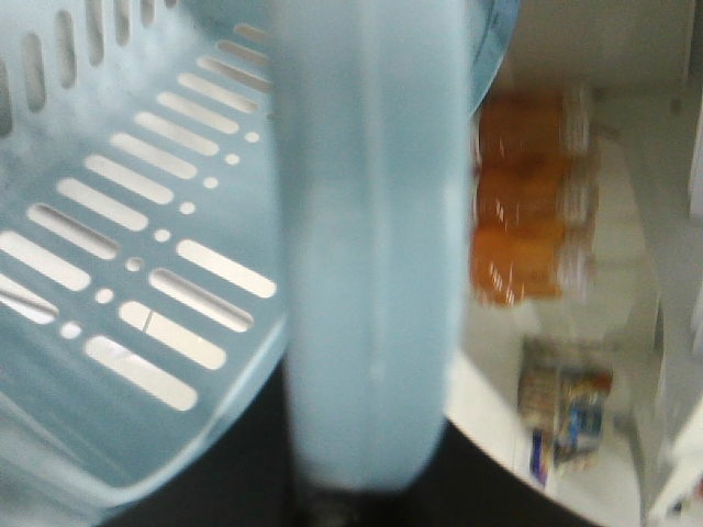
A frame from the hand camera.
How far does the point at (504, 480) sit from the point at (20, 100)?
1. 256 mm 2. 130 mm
1
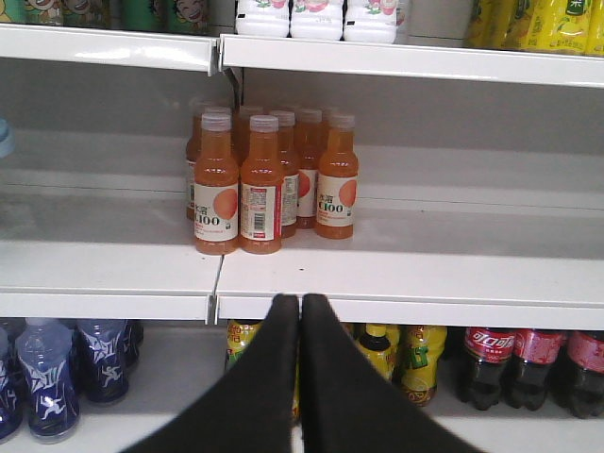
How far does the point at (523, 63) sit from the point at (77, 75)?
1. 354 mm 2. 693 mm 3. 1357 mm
2
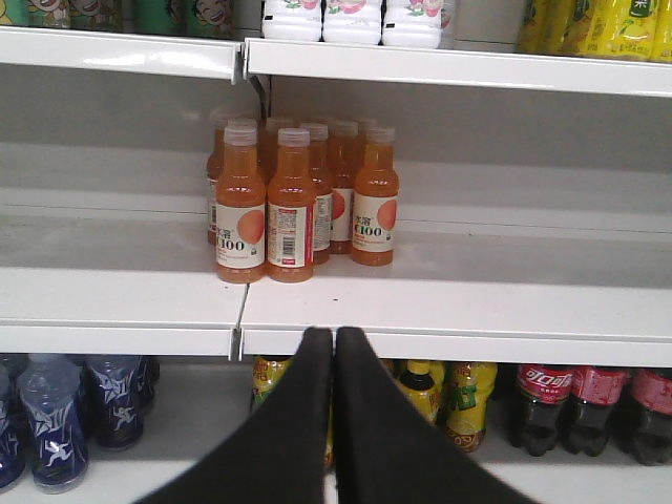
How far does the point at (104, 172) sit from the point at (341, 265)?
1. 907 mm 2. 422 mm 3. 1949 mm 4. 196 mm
2
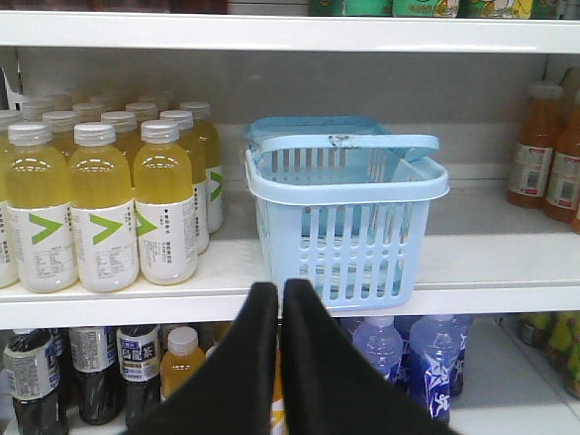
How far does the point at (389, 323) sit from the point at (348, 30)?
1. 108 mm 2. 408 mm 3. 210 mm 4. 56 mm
2
